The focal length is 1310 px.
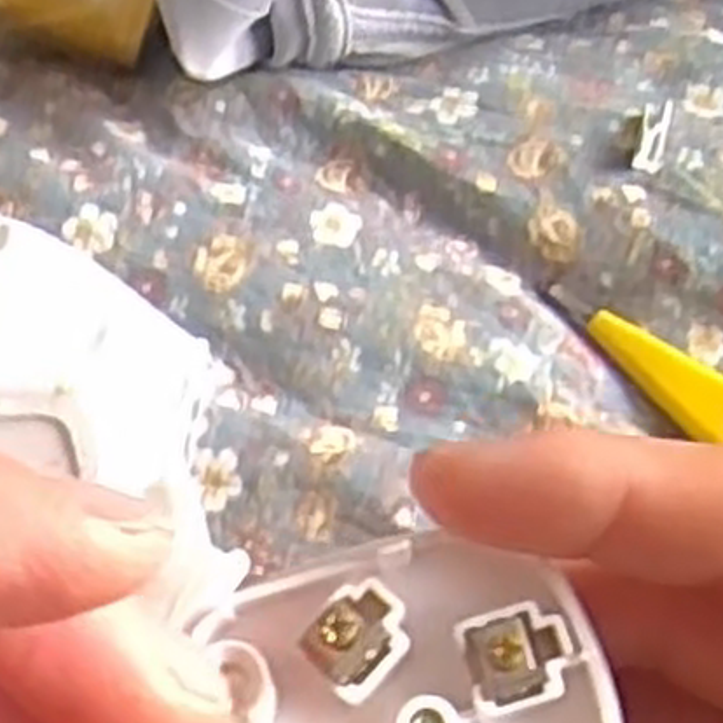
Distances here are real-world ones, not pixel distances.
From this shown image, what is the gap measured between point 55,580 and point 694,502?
2.89 inches

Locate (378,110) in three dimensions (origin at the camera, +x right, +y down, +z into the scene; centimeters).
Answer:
(0.4, -5.9, 31.1)

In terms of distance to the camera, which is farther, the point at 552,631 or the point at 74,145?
the point at 74,145

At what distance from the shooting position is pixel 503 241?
29.6cm

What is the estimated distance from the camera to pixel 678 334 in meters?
0.287

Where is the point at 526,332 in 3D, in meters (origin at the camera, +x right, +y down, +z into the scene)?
(0.036, -0.006, 0.280)

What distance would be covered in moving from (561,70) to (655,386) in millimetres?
91

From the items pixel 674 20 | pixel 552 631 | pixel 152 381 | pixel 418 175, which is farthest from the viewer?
pixel 674 20

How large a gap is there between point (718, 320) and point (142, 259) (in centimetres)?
12.7

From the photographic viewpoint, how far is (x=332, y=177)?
1.005 ft

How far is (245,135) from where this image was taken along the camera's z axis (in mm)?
311

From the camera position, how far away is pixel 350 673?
0.507 ft

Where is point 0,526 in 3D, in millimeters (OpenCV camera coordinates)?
(-28, 13, 104)

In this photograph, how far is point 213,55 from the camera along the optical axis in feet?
0.960

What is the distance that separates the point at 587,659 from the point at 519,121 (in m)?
0.180

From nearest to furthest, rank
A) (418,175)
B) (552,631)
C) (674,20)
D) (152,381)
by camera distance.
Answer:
(552,631) → (152,381) → (418,175) → (674,20)

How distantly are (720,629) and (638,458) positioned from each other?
3.1 centimetres

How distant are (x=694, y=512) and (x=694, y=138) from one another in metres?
0.175

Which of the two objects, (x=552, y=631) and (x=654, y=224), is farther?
(x=654, y=224)

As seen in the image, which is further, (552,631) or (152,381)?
(152,381)

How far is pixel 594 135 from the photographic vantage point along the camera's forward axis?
30.2 cm

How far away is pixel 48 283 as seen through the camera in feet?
0.901

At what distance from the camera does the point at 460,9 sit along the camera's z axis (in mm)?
321
